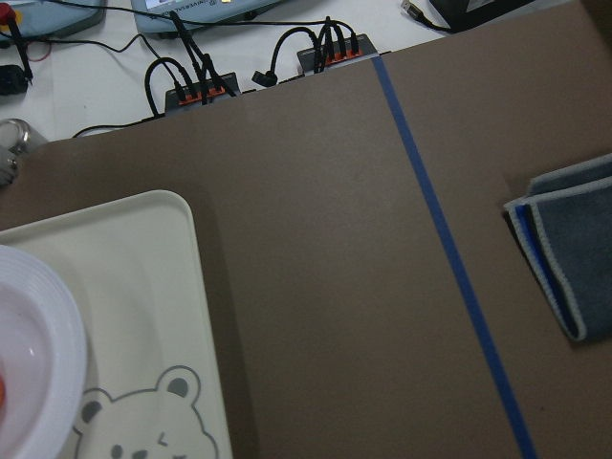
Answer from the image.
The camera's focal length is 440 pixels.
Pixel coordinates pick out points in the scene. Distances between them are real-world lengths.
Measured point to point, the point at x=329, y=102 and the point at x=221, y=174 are 4.9 inches apart.
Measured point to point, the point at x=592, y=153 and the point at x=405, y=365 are 9.8 inches apart.
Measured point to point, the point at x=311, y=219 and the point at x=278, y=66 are 10.7 inches apart.
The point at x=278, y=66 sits 22.3 inches from the camera.
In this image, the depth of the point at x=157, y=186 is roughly 16.1 inches.
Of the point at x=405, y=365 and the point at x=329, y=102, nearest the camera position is the point at x=405, y=365.
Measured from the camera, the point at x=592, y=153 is 15.2 inches away.
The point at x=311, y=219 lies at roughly 15.2 inches from the camera.
